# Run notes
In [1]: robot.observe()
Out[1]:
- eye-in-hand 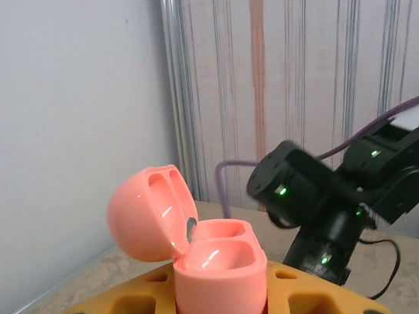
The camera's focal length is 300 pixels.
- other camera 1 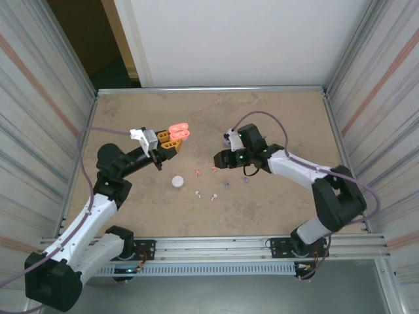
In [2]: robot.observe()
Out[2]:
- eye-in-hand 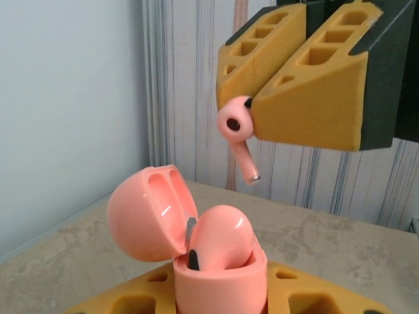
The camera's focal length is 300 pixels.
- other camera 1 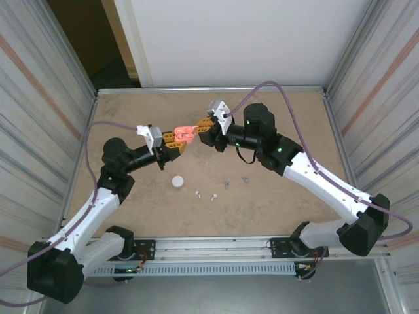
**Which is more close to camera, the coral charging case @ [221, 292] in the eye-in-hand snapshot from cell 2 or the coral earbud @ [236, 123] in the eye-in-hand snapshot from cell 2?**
coral charging case

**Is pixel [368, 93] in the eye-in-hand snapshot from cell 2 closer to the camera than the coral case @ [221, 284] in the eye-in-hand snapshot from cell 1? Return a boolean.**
false

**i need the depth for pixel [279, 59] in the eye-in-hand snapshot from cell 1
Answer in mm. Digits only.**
764

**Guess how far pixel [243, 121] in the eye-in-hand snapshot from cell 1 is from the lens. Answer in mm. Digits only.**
862

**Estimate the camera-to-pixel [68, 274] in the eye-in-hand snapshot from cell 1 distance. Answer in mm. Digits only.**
725

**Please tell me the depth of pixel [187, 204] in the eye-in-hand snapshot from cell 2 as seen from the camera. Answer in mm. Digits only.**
89

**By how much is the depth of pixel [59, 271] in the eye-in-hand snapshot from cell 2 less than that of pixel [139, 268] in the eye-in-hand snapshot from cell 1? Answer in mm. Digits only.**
111

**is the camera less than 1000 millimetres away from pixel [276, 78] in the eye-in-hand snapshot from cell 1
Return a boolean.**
true

